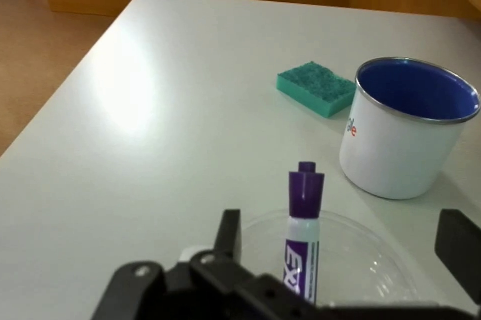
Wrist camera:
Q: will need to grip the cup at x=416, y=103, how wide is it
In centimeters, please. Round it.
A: 9 centimeters
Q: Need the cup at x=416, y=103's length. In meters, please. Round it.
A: 0.13 meters
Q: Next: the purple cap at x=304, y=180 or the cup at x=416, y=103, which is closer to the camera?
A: the purple cap
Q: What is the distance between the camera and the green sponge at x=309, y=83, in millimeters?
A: 439 millimeters
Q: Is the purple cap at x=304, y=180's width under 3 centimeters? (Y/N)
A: Y
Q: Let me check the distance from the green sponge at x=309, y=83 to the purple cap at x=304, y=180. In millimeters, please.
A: 286 millimeters
